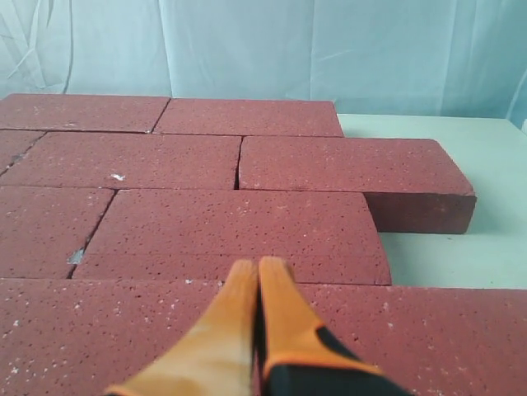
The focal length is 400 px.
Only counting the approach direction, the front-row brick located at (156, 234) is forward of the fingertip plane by 20.2 centimeters.
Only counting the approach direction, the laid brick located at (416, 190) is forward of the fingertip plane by 26.9 centimeters.
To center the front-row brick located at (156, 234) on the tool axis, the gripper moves 8.5 centimeters to the left and 8.9 centimeters down.
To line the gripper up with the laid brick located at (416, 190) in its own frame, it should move 15.5 centimeters to the right and 7.6 centimeters down.
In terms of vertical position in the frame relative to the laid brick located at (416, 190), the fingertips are further down.
